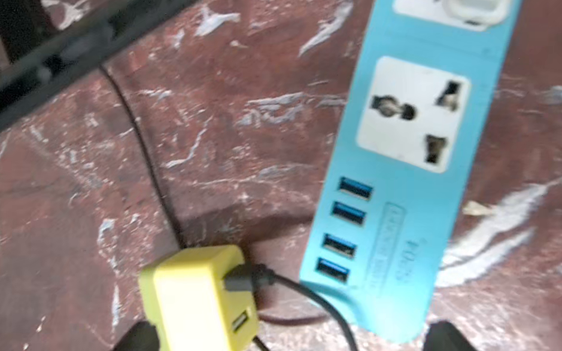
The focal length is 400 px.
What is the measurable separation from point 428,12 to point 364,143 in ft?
0.167

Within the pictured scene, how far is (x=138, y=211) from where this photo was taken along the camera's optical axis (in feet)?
0.747

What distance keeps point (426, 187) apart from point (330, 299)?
0.182 ft

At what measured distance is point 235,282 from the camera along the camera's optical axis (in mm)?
182

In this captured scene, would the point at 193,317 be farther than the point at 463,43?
Yes

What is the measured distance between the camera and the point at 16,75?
0.264 ft

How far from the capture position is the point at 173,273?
0.185 meters

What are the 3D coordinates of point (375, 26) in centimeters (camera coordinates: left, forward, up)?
(-3.6, 14.8, 5.4)

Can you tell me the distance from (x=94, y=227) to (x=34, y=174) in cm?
5.3

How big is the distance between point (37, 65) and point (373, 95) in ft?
0.362

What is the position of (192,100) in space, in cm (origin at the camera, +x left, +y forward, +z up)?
(4.7, 21.1, 3.8)

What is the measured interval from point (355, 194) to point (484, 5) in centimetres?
7.8

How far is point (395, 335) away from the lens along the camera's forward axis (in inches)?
6.22

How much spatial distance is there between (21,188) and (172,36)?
0.133 m

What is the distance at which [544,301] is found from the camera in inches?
6.62

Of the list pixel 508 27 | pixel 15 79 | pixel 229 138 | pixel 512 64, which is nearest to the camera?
pixel 15 79

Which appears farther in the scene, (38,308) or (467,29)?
(38,308)

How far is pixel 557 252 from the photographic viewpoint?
16.4cm

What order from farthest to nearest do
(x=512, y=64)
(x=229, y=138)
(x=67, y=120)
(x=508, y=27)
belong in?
(x=67, y=120) → (x=229, y=138) → (x=512, y=64) → (x=508, y=27)

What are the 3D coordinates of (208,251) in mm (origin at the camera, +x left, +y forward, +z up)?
(33, 194, -31)

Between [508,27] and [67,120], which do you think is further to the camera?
[67,120]

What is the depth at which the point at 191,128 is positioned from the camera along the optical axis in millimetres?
212

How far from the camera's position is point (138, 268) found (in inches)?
9.10
